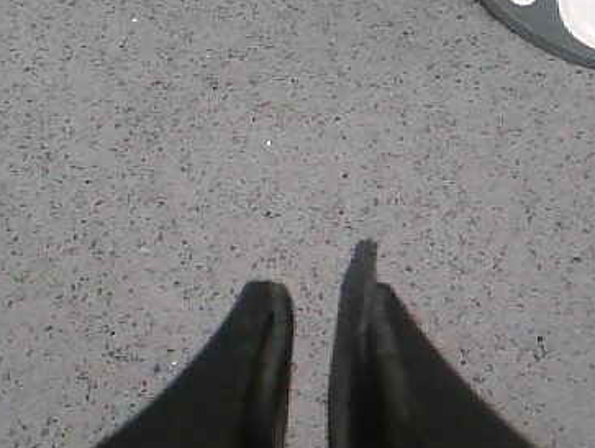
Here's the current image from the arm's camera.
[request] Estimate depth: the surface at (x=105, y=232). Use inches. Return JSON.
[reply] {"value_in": 14.5}
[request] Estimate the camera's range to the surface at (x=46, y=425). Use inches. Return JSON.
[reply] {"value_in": 12.9}
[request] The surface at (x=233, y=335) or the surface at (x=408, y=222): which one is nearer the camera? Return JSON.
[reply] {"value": "surface at (x=233, y=335)"}
